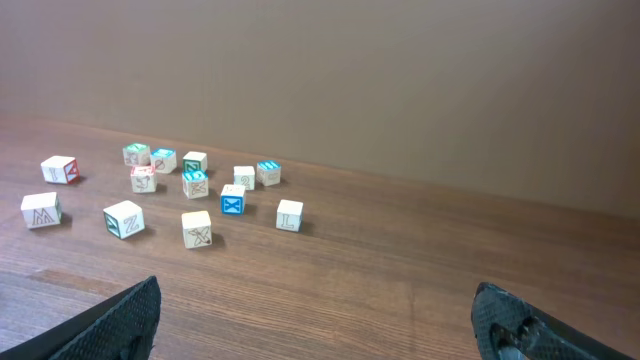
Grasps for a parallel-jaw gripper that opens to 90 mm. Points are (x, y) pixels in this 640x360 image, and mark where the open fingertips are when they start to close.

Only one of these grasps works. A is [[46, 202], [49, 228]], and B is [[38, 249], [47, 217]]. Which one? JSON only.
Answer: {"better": "A", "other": "finger_hits_object"}

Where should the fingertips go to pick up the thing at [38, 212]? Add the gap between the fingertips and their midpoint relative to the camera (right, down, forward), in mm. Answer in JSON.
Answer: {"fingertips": [[14, 220], [72, 211]], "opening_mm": 54, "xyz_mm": [-326, 44, 384]}

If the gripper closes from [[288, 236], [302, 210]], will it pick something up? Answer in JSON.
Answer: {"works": true}

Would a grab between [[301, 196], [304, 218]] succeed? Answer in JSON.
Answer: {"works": false, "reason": "finger_hits_object"}

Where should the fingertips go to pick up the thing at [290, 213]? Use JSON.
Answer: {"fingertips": [[268, 221], [309, 221]]}

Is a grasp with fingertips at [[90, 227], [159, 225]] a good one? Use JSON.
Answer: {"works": true}

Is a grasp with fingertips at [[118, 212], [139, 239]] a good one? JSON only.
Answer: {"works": true}

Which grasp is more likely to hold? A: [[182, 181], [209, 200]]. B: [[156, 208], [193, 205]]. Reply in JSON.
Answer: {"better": "A", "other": "misses"}

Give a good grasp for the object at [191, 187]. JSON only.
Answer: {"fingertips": [[172, 192], [217, 186]]}

